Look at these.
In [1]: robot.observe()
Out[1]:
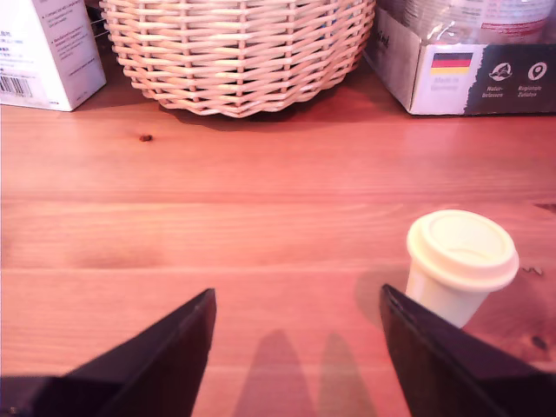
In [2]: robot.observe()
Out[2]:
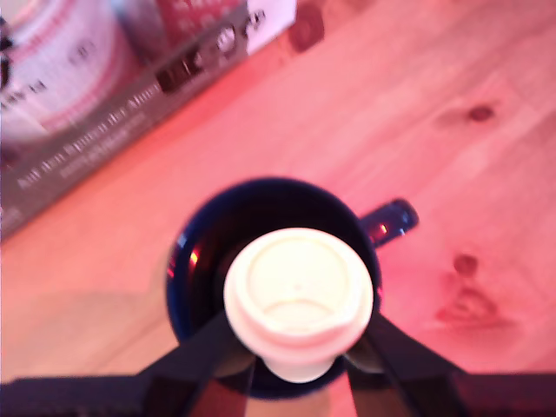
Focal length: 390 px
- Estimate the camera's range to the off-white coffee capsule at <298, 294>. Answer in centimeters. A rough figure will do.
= 9
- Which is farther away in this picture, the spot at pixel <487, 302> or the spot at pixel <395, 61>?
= spot at pixel <395, 61>
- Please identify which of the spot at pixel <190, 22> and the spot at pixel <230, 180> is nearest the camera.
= spot at pixel <190, 22>
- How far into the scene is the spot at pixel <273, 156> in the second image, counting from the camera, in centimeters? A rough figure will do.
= 26
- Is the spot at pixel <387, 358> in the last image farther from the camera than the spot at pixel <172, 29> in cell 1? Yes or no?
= no
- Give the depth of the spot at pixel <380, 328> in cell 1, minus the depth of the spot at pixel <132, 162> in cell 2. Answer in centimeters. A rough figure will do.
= -9
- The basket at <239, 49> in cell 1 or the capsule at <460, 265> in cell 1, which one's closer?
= capsule
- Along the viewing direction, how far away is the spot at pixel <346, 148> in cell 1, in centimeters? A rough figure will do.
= 27
